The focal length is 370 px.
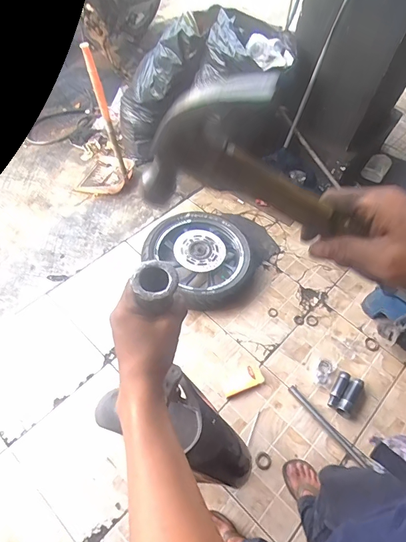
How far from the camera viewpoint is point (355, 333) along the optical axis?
5.051 ft

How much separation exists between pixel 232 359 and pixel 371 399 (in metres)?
0.53

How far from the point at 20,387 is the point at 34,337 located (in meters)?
0.19

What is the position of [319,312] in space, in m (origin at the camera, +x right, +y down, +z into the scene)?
(0.498, 0.177, 1.582)

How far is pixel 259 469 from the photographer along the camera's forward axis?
1230 mm

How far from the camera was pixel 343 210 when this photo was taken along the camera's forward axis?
297 millimetres

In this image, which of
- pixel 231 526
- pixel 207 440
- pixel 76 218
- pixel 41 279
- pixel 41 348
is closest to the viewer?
pixel 207 440

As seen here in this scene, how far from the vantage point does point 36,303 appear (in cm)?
150.4

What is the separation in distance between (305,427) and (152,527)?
3.831ft

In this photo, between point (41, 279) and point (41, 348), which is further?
point (41, 279)

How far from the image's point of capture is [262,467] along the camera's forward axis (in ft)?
4.08

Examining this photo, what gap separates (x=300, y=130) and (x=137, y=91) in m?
0.83

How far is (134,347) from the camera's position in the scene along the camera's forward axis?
0.39 metres

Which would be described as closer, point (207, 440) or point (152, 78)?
point (207, 440)

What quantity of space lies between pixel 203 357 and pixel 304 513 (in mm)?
586

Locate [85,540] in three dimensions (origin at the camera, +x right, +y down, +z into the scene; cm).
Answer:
(-34.7, 79.6, 109.7)

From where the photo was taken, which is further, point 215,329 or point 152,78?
point 152,78

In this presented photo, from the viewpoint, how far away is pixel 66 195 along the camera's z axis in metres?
1.94

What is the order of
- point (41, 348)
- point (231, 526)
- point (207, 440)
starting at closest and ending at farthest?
point (207, 440), point (231, 526), point (41, 348)

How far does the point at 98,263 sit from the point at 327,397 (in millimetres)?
1085

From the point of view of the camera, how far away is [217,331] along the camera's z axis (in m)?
1.51

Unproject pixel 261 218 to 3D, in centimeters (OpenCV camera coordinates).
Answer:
(30.4, -27.3, 191.4)

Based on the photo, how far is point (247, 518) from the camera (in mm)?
1154
